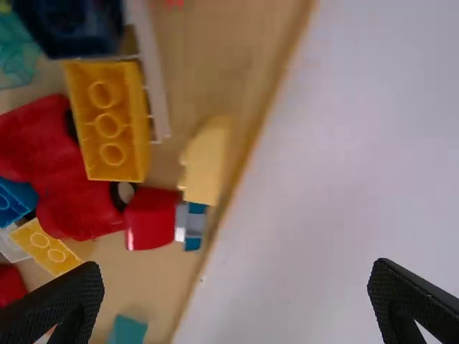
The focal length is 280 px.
To line the hand up with the yellow block at column 107, row 93, how far left or right, and how far up or down?
=> Slide 6.8 cm left and 4.6 cm up.
If the end effector travels 19 cm straight along where it's pointed, does it stop short of the blue block at column 18, row 196?
=> No
Tell me the distance between the camera and the yellow block at column 107, row 93.
=> Approximately 14.8 cm.
Looking at the image, is the blue block at column 18, row 196 situated on the gripper's left or right?
=> The answer is left.
